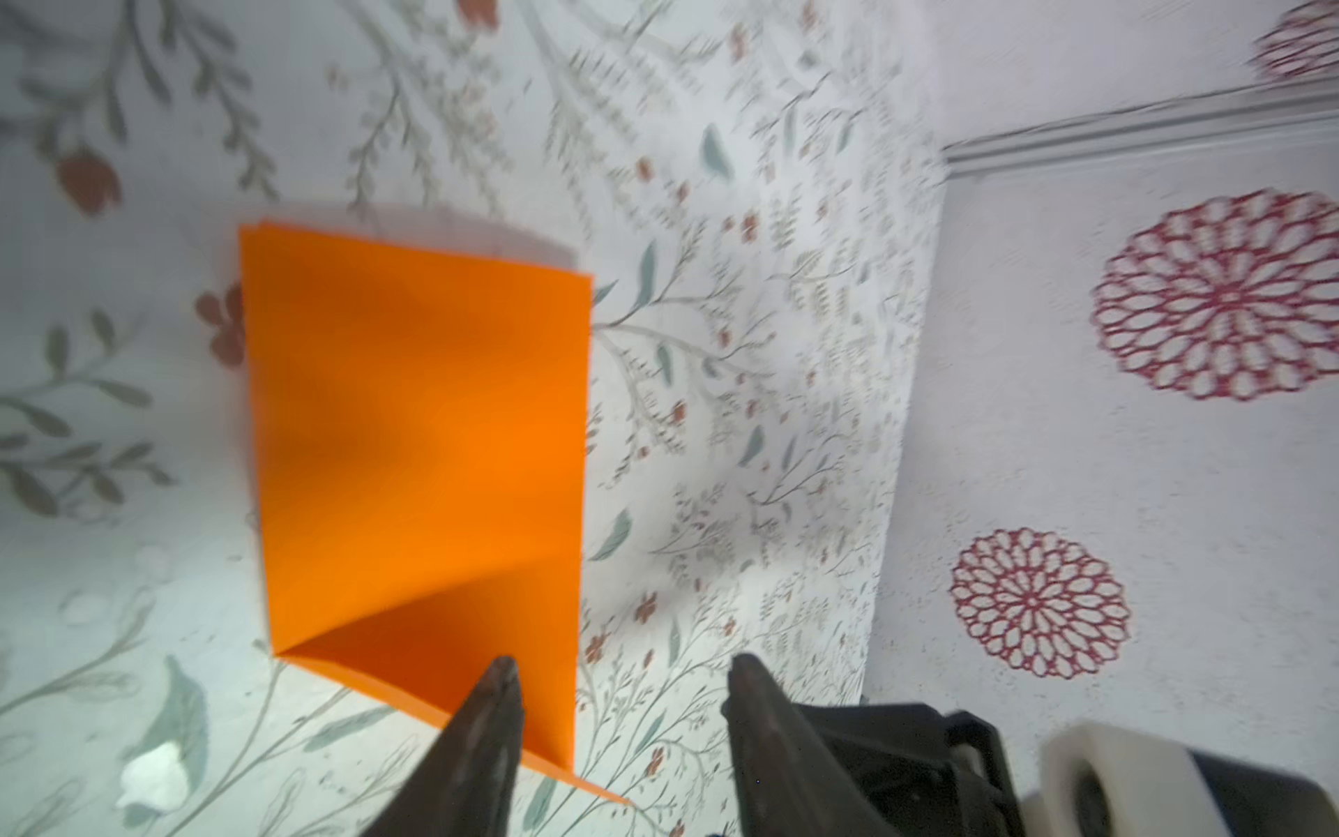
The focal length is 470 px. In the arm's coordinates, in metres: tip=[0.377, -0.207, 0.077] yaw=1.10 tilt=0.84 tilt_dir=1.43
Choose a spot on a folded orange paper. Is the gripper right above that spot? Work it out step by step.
Folded orange paper: at (419, 450)
Going straight down, the gripper lands at: (442, 550)
Error right in the picture ≈ -0.004 m
Error up in the picture ≈ 0.032 m
Picture right, in the arm's axes = (cos(yaw), sin(yaw)) = (cos(1.10), sin(1.10)) = (0.454, 0.891)
Picture up, in the arm's axes = (-sin(yaw), cos(yaw)) = (-0.891, 0.454)
Move = error right · picture right + error up · picture up = -0.004 · (0.454, 0.891) + 0.032 · (-0.891, 0.454) = (-0.030, 0.011) m
Target = tip + move = (0.377, -0.207) + (-0.030, 0.011) = (0.347, -0.196) m
Length of the move = √((-0.030)² + 0.011²) = 0.032 m
Lined up (within 0.02 m)? 0.032 ≥ 0.02, so no
